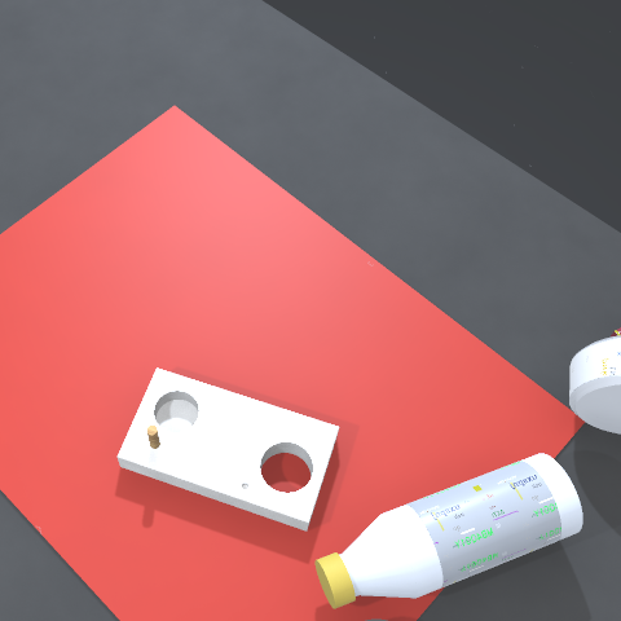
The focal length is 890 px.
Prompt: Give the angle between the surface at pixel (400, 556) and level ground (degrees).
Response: 26

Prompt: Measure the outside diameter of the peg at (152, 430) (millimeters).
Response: 7

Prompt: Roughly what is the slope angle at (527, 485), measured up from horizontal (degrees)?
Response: 13

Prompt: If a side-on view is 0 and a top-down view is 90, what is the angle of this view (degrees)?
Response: 60

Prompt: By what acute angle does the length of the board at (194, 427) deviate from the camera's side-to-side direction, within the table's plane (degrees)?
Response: 17

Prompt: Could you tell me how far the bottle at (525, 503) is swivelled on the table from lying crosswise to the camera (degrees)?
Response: 23

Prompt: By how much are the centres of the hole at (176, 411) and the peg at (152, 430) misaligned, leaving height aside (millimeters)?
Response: 27

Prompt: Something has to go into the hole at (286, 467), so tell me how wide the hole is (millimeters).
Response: 34

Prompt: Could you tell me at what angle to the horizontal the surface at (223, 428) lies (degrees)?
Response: 0

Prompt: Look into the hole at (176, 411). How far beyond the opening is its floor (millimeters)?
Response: 14

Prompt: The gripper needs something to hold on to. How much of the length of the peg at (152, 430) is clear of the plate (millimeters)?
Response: 24

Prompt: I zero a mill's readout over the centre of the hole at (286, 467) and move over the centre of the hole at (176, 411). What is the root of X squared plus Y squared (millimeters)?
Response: 83

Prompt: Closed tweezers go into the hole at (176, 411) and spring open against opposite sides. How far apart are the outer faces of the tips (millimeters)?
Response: 30

